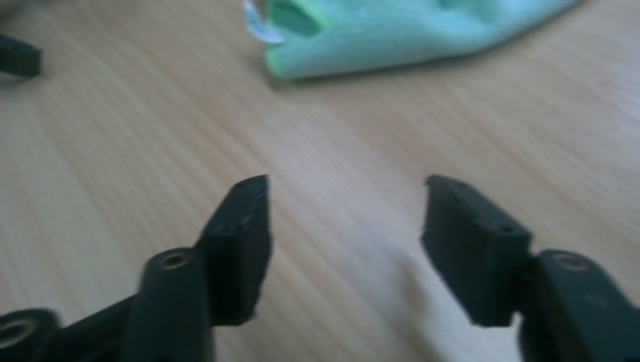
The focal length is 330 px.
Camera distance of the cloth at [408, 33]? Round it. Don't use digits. Seventeen centimetres
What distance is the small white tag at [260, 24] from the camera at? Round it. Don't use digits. Eighteen centimetres
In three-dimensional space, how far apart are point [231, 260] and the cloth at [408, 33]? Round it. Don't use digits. Fifteen centimetres
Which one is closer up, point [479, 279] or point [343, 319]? Point [479, 279]
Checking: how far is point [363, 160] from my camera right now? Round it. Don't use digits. Sixteen centimetres
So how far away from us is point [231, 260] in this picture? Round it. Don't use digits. Seven centimetres
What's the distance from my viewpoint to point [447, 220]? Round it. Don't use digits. Nine centimetres
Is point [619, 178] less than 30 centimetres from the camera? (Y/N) Y
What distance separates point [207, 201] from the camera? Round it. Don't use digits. Sixteen centimetres
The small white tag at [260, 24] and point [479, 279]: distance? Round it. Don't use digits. Seventeen centimetres
